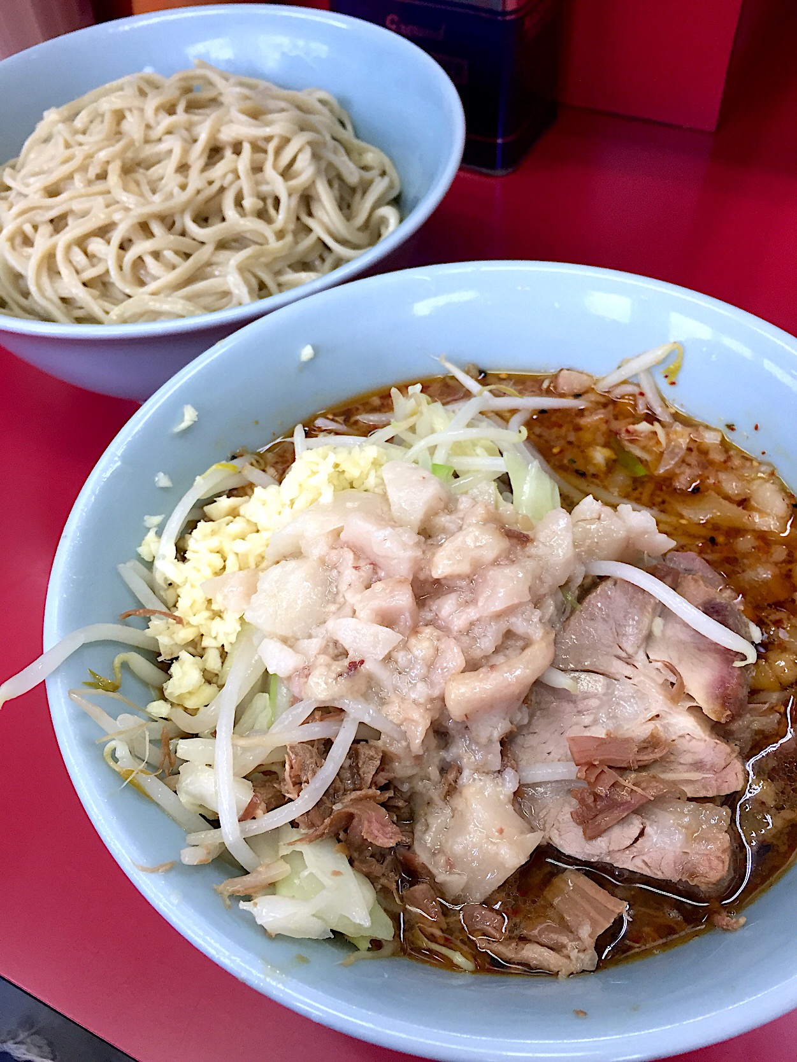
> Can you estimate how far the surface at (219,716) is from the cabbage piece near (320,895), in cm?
roughly 5.8 centimetres
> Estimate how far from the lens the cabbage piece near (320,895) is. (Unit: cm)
roughly 27.2 centimetres
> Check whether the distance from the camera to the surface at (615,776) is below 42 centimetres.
yep
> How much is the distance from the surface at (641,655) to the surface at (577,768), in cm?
roughly 4.3 centimetres
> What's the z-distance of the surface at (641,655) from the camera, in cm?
roughly 32.0 centimetres
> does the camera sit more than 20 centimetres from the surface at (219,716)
yep
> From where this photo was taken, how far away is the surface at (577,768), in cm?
roughly 29.6 centimetres
